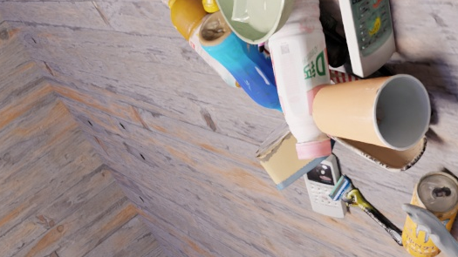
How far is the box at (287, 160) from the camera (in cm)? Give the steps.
Endpoints: (278, 189), (323, 158)
True size ≈ 7.3 cm
Size in the image = √((323 - 278)² + (189 - 158)²) = 55 px
Focal length ≈ 800 px
Depth = focal length × true size / size in the image = 800 × 7.3 / 55 = 106.2 cm
